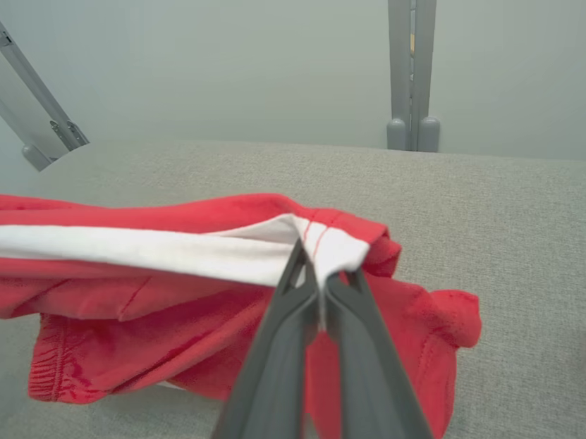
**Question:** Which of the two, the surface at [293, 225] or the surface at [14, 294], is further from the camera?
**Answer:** surface at [14, 294]

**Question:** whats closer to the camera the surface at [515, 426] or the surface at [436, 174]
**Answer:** surface at [515, 426]

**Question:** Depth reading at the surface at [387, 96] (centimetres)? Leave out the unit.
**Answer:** 68.2

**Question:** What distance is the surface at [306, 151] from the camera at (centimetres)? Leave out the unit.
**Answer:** 48.0

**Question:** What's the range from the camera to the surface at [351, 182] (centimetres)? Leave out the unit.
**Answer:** 40.6

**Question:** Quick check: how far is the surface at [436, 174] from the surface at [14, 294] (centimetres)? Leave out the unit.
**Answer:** 38.4

